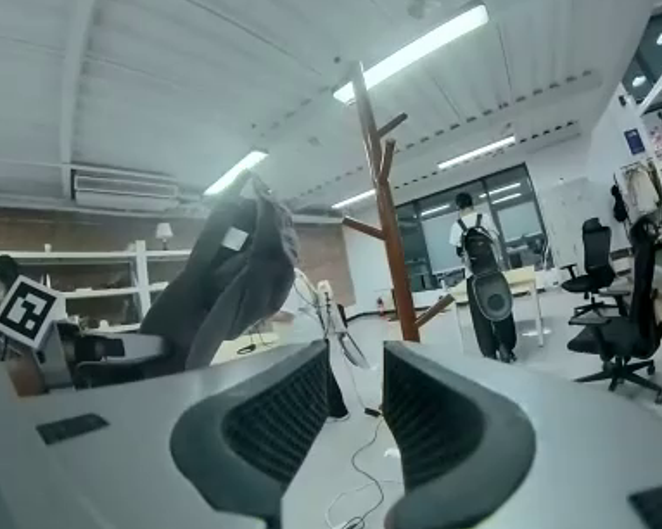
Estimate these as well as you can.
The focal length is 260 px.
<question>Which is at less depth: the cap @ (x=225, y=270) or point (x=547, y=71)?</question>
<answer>The cap @ (x=225, y=270) is nearer the lens.</answer>
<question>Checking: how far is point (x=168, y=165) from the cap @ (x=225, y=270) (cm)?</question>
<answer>roughly 342.9 cm</answer>
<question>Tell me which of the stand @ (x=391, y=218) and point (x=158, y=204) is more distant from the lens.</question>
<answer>My answer is point (x=158, y=204).</answer>
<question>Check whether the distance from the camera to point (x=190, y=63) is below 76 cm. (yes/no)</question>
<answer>no</answer>
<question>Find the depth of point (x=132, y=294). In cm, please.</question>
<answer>Roughly 311.8 cm from the viewpoint.</answer>
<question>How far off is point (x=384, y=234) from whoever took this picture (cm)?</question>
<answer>The depth is 47.7 cm.</answer>
